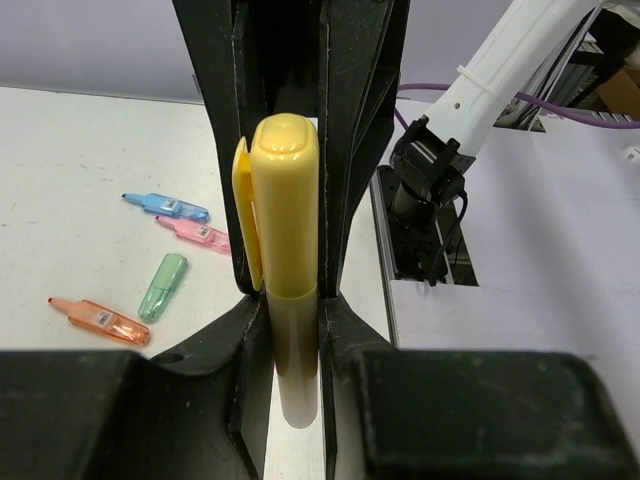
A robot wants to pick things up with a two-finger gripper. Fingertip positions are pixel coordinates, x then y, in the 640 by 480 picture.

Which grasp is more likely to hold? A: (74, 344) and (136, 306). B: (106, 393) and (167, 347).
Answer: A

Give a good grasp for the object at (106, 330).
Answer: [[87, 341], [114, 303]]

